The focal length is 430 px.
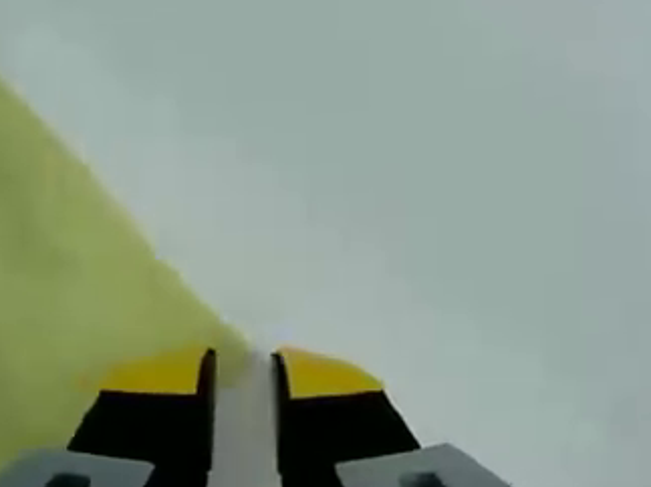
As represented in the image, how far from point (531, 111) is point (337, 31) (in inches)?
4.65

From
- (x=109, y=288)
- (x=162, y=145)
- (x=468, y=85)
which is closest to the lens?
(x=109, y=288)

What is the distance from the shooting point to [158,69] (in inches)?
6.96

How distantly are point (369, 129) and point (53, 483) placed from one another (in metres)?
0.171

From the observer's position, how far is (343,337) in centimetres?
14.0

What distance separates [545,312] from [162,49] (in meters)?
0.213

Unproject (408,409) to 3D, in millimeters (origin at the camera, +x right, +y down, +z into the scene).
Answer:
(29, 55, 133)

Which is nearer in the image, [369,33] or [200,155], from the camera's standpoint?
[200,155]

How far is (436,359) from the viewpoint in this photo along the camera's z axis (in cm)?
14.3

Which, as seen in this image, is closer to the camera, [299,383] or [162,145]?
[299,383]

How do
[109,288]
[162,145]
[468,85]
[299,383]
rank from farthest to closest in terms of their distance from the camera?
[468,85]
[162,145]
[109,288]
[299,383]

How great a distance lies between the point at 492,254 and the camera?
0.545 ft

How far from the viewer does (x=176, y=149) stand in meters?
0.159

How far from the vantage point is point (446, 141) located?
0.188 meters

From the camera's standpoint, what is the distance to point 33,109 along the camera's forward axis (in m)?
0.153

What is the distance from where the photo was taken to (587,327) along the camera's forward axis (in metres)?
0.159

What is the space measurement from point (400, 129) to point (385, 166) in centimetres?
2.3

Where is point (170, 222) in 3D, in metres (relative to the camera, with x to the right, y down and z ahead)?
(-0.055, -0.007, 0.146)

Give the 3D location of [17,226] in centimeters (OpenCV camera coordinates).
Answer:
(-10.9, -0.2, 12.5)

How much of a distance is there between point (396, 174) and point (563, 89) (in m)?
0.152

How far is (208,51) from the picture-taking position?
188 millimetres

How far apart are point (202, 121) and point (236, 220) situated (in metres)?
0.050

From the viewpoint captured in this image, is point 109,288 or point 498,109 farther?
point 498,109
